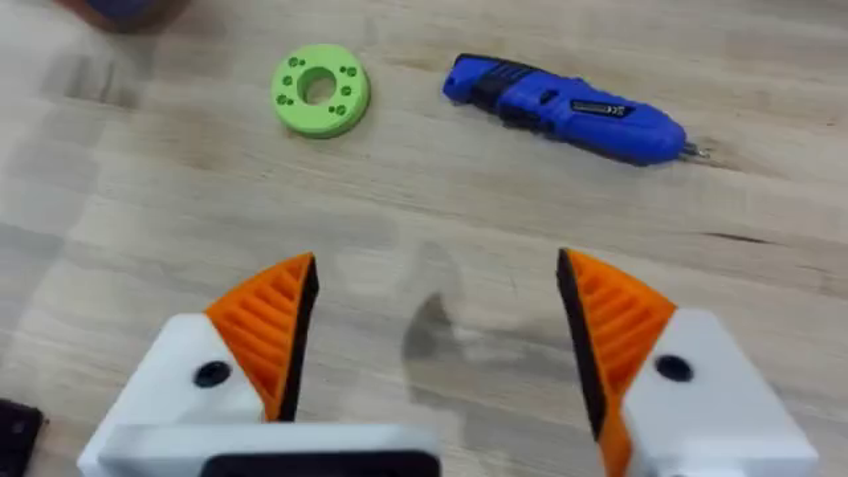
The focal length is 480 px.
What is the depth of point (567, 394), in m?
0.40
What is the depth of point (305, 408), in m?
0.42
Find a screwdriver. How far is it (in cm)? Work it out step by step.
Location: (546, 104)
Opposite edges: (450, 73), (708, 153)
Span in the image = sqrt((708 - 450)^2 + (153 - 73)^2) = 270 px
True span: about 23.4 cm
Distance = focal length * true span / span in the image = 480 * 23.4 / 270 = 41.6 cm
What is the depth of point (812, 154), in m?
0.41
